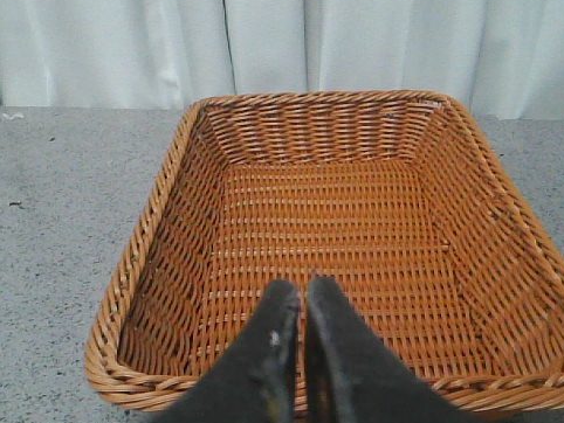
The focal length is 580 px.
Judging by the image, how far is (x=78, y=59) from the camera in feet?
2.133

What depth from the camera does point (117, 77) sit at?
65.9 cm

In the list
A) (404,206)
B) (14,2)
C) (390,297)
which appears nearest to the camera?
(390,297)

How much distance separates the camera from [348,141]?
1.732ft

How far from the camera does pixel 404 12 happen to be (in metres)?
0.580

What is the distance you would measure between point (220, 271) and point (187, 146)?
113 millimetres

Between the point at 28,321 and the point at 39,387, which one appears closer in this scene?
the point at 39,387

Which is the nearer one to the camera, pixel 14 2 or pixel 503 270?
pixel 503 270

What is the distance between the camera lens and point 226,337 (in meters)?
0.348

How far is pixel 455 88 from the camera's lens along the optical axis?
0.632m

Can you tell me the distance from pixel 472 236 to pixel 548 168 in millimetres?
203

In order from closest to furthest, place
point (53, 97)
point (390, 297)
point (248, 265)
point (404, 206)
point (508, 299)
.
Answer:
point (508, 299) → point (390, 297) → point (248, 265) → point (404, 206) → point (53, 97)

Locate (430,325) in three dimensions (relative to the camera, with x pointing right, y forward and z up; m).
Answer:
(0.089, 0.348, -0.068)

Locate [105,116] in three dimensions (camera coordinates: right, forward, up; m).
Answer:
(-0.200, 0.660, 0.109)

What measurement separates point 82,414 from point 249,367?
0.921 feet

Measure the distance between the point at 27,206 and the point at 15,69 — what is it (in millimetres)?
258

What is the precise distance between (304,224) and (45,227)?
8.29 inches

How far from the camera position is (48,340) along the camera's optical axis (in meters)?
0.369

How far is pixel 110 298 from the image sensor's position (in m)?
0.297

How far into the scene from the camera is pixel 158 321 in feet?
1.074

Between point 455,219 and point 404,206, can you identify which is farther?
point 404,206

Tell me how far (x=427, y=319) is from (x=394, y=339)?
0.027 metres

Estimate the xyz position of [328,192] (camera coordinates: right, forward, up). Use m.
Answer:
(0.039, 0.485, 0.016)
